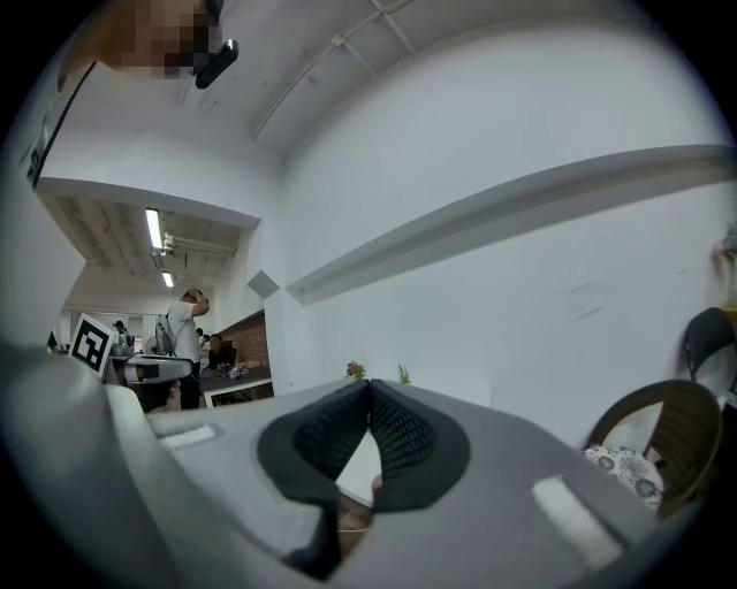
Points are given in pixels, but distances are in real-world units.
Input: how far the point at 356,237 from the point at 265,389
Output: It comes to 2.620 metres.
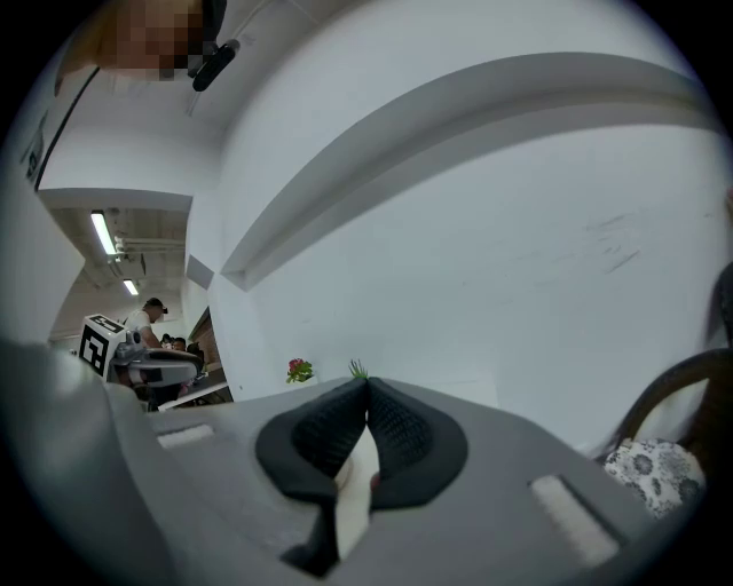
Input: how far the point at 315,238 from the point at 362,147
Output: It comes to 0.380 metres.
